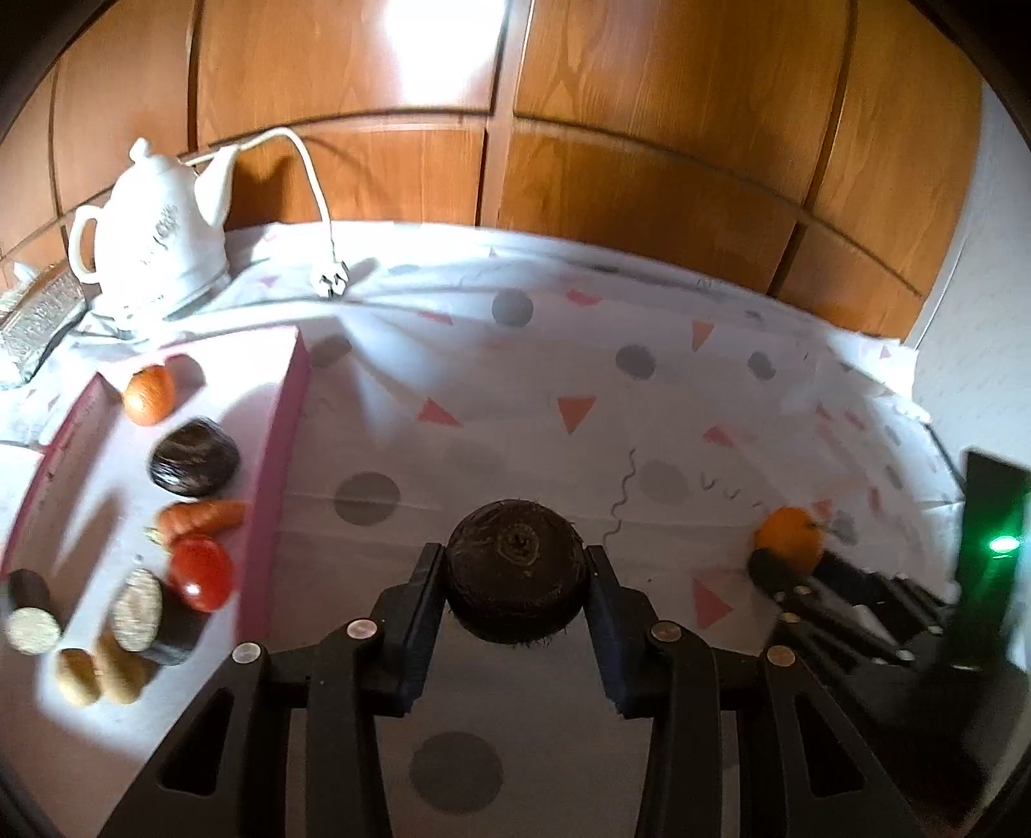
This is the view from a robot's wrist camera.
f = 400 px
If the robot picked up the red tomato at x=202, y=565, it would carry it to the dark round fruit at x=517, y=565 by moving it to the right in the frame.
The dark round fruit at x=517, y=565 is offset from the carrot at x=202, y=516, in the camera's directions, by 13.2 cm right, 0.2 cm down and 2.7 cm back.
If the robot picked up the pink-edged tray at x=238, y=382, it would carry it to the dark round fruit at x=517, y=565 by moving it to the right in the frame.
